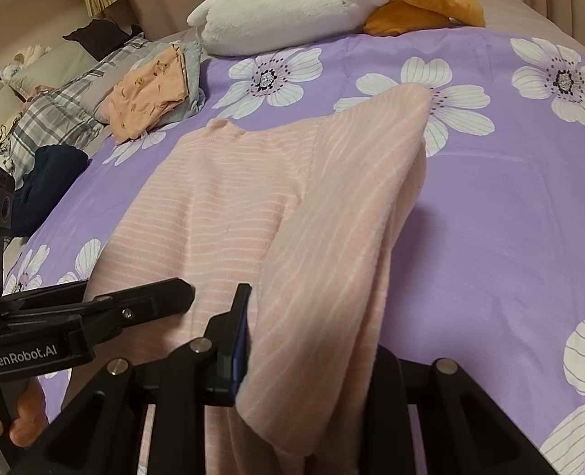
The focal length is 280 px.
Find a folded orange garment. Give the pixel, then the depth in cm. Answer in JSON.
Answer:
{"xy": [145, 103], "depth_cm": 53.1}

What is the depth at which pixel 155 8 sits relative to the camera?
1.005m

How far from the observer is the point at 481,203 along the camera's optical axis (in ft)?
0.685

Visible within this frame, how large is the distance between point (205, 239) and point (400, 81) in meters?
0.406

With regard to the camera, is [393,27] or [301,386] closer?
[301,386]

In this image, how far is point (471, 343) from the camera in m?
0.147

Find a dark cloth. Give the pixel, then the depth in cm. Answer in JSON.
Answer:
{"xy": [51, 184], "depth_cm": 50.6}

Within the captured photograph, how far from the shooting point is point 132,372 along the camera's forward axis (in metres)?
0.064

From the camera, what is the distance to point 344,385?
6.5 centimetres

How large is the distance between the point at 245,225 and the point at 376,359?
0.092 m

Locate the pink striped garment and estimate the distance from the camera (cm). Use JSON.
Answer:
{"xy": [237, 206], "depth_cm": 15.3}

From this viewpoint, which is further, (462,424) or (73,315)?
(73,315)

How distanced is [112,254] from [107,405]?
110mm

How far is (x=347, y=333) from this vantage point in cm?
6.6

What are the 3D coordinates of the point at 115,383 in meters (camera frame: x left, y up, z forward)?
(0.047, -0.041, 0.057)

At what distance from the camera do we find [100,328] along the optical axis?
8.9 cm

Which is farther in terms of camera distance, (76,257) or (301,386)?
(76,257)

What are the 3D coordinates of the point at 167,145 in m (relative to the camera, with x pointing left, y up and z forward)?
(0.240, 0.175, 0.477)

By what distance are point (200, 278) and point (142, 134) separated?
58.6 centimetres

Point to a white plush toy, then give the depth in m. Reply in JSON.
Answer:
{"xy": [304, 3], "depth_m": 0.362}

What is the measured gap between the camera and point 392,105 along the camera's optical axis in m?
0.113
